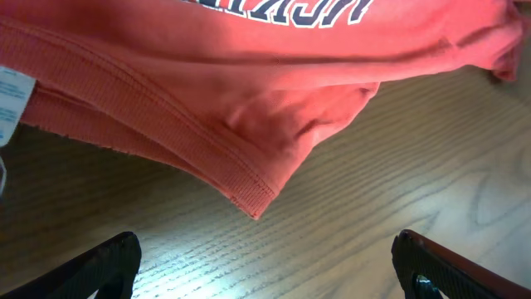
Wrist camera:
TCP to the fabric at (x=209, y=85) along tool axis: 6.1 cm
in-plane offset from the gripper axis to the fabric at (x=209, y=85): 2.8 cm left, 4.3 cm up
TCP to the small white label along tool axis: 2.8 cm
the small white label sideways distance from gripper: 9.1 cm left
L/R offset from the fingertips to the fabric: 2.8 cm left
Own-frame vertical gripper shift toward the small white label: Up
